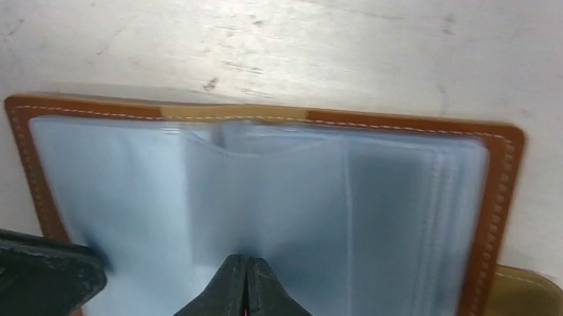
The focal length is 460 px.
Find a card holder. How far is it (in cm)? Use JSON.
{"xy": [374, 229], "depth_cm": 13.7}
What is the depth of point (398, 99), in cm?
12.5
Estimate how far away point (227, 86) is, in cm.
13.7
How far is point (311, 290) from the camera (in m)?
0.150
